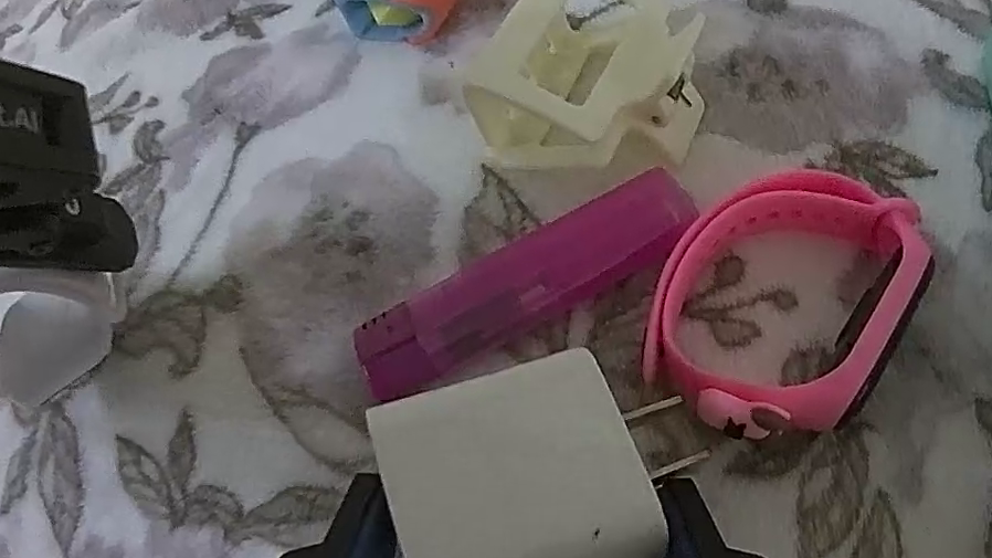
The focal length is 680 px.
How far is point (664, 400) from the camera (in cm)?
13.8
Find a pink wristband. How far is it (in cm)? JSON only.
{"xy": [825, 204], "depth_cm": 13.4}
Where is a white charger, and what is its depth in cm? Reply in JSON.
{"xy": [525, 503], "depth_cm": 10.4}
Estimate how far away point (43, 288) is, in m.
0.128
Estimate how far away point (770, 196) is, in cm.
13.6
